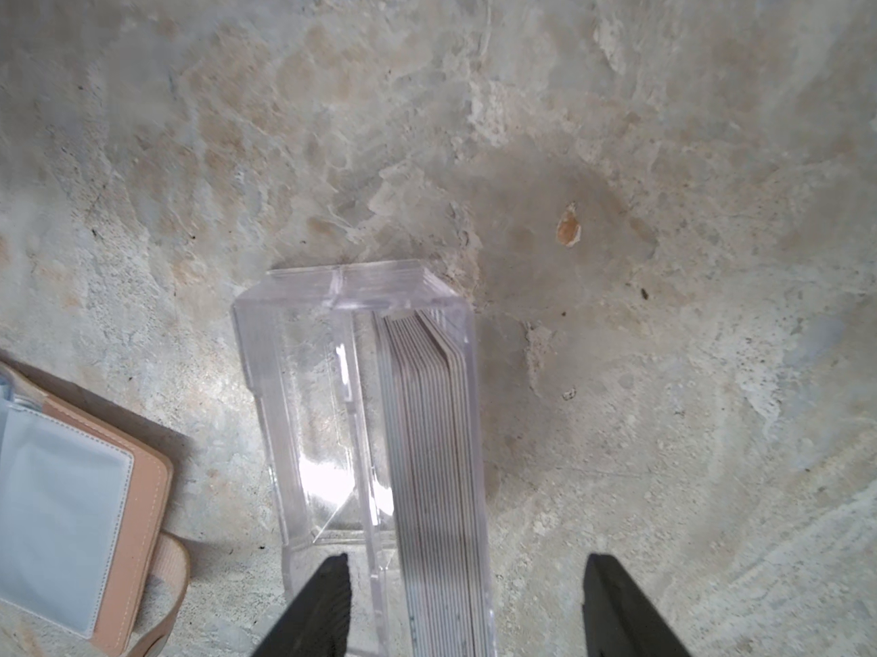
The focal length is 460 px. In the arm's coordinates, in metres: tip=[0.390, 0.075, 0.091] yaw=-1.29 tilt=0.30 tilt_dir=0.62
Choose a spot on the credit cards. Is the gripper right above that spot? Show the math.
Credit cards: at (442, 448)
Going straight down, the gripper lands at: (475, 544)
Offset right in the image ~ -0.007 m
Offset up in the image ~ 0.022 m
Image right, in the arm's axes = (cos(yaw), sin(yaw)) = (cos(-1.29), sin(-1.29)) = (0.277, -0.961)
Image up, in the arm's axes = (-sin(yaw), cos(yaw)) = (0.961, 0.277)
Move = offset right * image right + offset up * image up = -0.007 * (0.277, -0.961) + 0.022 * (0.961, 0.277) = (0.019, 0.013) m
New position = tip + move = (0.390, 0.075) + (0.019, 0.013) = (0.409, 0.088) m
Length of the move = sqrt(0.019**2 + 0.013**2) = 0.023 m
Lined up (within 0.02 m)? 0.023 >= 0.02, so no
